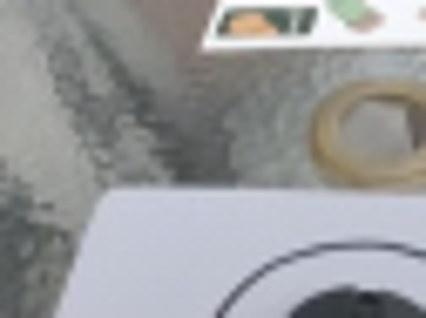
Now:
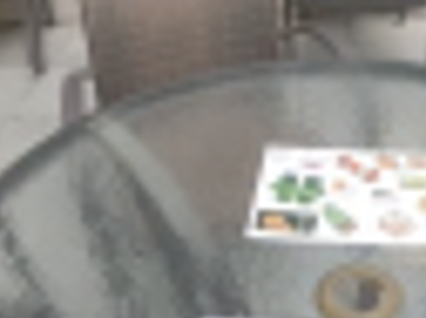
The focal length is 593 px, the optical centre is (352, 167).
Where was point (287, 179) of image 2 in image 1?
out of view
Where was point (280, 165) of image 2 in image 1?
out of view
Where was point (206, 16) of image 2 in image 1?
out of view
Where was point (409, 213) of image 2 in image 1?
out of view
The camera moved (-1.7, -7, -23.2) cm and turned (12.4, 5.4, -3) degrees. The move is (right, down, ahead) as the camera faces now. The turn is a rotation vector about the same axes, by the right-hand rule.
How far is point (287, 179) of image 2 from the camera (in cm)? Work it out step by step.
Same point in image 1: out of view, so can't triangulate
Depth by eye ≈ 66.2 cm
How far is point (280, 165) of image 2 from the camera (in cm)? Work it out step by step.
Same point in image 1: out of view, so can't triangulate
Depth by eye ≈ 68.0 cm
